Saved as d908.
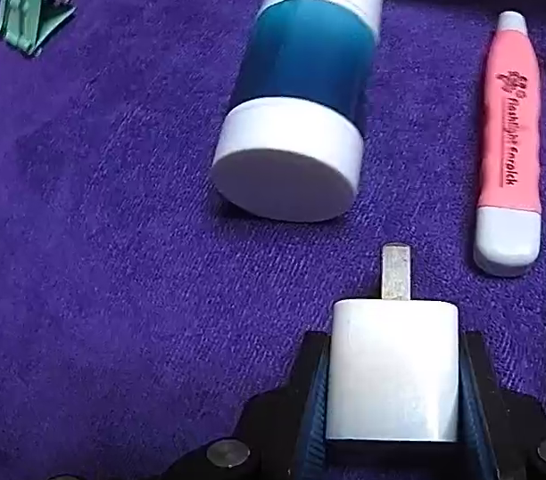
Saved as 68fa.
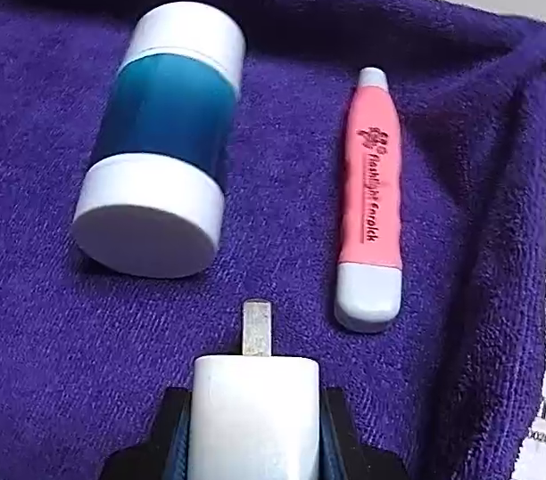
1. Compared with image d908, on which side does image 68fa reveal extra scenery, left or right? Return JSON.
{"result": "right"}
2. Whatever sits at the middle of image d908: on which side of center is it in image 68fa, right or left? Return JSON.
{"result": "left"}
